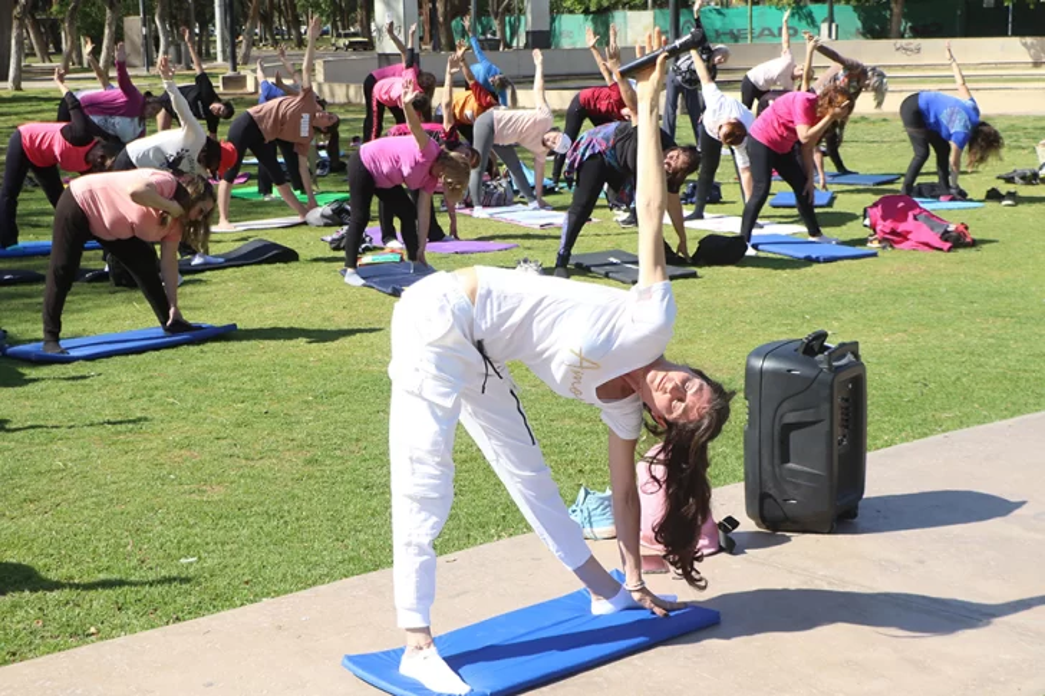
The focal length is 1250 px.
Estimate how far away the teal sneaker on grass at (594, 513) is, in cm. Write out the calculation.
Edges: (585, 487), (585, 539)
Actual span ≈ 21.4 cm
Apparent span = 539 - 487 = 52 px
Distance = focal length × actual span / apparent span = 1250 × 21.4 / 52 = 514.4 cm
